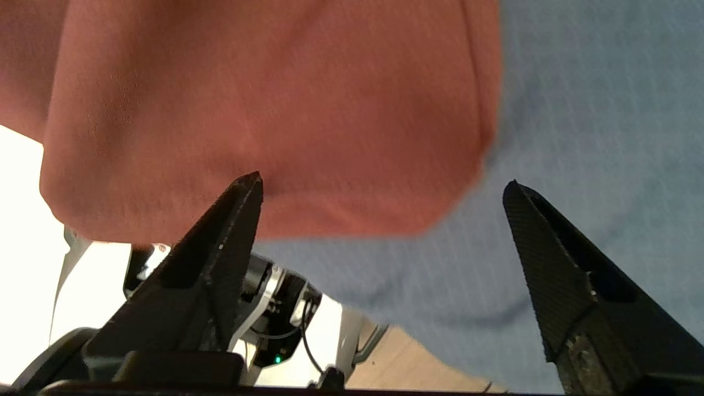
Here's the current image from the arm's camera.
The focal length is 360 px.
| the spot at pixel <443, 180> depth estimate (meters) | 0.142 |
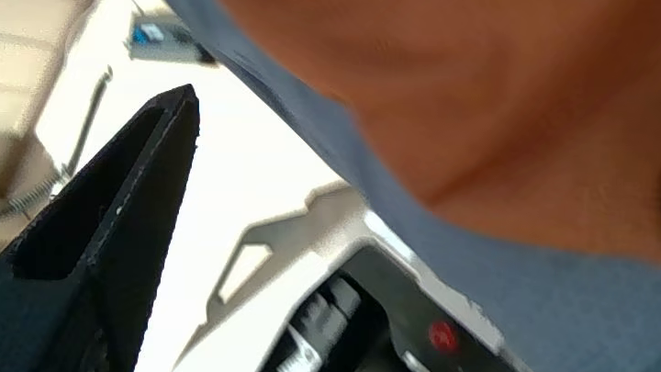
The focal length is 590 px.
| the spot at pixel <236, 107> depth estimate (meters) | 1.140 |
